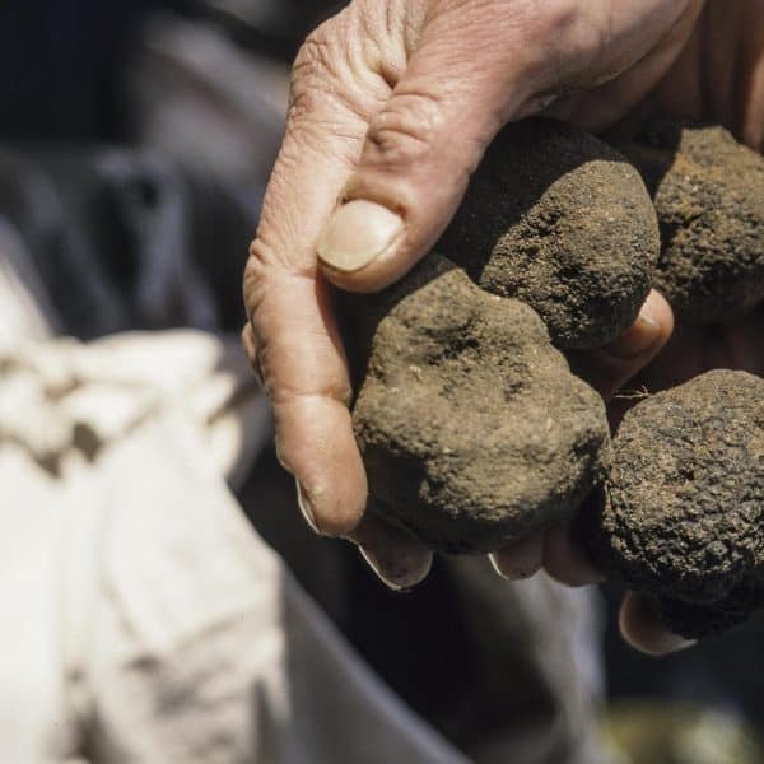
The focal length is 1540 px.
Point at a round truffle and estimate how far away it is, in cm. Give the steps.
Position in the image: (473, 417)
Endpoints: (414, 271), (521, 534)
Size in pixels = √((521 - 414)² + (534 - 271)²) = 284 px
True size ≈ 5.3 cm
Depth = focal length × true size / size in pixels = 1540 × 5.3 / 284 = 28.7 cm
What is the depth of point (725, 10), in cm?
37.3
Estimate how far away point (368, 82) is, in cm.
31.7
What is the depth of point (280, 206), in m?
0.305
